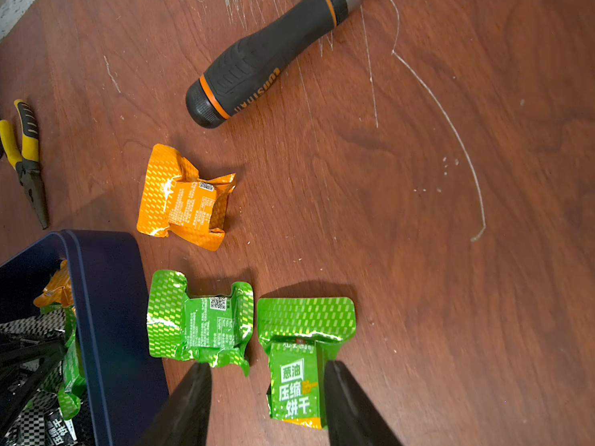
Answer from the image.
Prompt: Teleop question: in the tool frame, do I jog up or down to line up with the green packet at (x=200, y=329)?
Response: down

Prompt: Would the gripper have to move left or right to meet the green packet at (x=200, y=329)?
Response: left

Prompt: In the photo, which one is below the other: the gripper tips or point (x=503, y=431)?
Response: point (x=503, y=431)

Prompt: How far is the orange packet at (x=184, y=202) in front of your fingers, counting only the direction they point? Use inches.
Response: approx. 5.0 inches

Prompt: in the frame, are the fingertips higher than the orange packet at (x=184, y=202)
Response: no

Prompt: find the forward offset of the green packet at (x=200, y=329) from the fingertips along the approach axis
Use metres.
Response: approx. 0.077 metres

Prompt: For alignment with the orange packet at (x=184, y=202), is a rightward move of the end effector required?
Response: no

